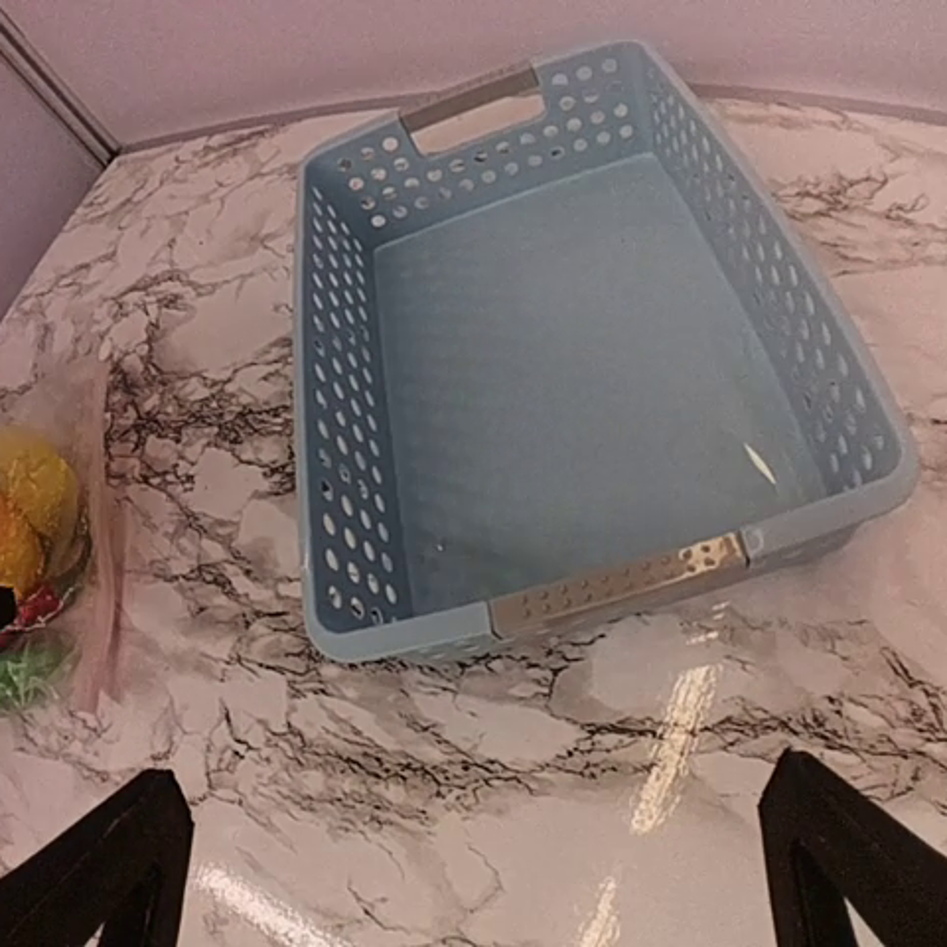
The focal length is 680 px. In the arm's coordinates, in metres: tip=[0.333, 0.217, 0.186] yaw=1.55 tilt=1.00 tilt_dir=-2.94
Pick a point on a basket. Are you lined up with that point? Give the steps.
Basket: at (590, 399)
Going straight down, the gripper lands at: (617, 800)
Gap right in the image ≈ 0.003 m
Gap up in the image ≈ 0.182 m
Image right, in the arm's axes = (cos(yaw), sin(yaw)) = (cos(1.55), sin(1.55)) = (0.021, 1.000)
Image up, in the arm's axes = (-sin(yaw), cos(yaw)) = (-1.000, 0.021)
Move = gap right · image right + gap up · image up = 0.003 · (0.021, 1.000) + 0.182 · (-1.000, 0.021) = (-0.182, 0.007) m
Target = tip + move = (0.333, 0.217) + (-0.182, 0.007) = (0.151, 0.224) m
Distance to move = √((-0.182)² + 0.007²) = 0.182 m
Lined up (within 0.02 m)? 0.182 ≥ 0.02, so no
